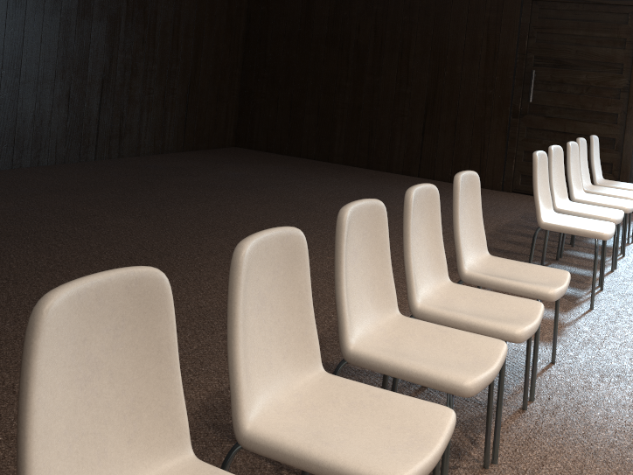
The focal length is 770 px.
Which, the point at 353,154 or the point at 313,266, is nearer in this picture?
the point at 313,266

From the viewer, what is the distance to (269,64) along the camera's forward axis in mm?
10372

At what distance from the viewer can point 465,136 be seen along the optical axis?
9192 millimetres

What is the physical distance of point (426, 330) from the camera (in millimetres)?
2772

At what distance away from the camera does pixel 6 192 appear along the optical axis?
6.60m

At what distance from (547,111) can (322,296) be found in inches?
205

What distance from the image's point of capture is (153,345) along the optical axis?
176 cm

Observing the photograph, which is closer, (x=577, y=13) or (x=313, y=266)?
(x=313, y=266)

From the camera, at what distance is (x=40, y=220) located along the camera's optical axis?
578 cm

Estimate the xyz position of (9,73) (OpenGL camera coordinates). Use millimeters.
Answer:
(-2931, 1561, -7330)

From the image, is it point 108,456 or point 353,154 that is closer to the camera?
point 108,456

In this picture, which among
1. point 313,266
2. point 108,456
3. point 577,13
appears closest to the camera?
point 108,456

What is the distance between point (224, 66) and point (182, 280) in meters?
6.12

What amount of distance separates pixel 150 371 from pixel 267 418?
400 mm

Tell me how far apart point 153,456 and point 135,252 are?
3.51 meters

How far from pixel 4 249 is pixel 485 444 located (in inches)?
132

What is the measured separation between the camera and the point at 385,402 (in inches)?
86.1

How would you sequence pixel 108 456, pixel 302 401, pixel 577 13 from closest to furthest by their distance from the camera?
pixel 108 456 < pixel 302 401 < pixel 577 13

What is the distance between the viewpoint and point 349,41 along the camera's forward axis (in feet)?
32.0

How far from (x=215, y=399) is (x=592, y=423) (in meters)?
1.53

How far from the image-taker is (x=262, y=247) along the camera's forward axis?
6.84 feet

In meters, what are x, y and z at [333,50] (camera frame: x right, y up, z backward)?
(0.21, 2.44, -9.87)

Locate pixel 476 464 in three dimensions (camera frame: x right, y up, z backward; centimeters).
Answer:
(57, -79, -289)
